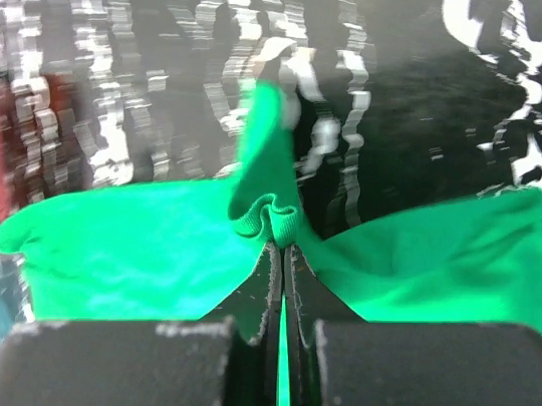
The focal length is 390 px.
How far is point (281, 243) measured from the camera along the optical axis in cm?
14.3

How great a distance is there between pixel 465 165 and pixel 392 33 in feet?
0.24

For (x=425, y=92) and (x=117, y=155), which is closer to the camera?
(x=425, y=92)

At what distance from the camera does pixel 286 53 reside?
0.747 ft

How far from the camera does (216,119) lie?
0.27m

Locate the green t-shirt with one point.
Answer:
(275, 216)

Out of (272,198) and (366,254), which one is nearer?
(272,198)

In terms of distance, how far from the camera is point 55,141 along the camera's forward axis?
1.401 feet

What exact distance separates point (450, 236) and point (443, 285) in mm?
23

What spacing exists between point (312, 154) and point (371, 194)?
0.04 meters

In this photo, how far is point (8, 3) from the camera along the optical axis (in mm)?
438

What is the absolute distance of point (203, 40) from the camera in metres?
0.27

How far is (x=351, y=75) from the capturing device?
205 mm

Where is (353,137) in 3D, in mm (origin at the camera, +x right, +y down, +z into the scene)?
(45, -35, 210)

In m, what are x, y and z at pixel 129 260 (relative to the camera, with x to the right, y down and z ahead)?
(-0.114, 0.046, 0.324)

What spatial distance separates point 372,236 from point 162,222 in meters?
0.17

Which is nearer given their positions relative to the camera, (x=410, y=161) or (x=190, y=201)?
(x=410, y=161)

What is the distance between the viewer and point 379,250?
0.646 feet
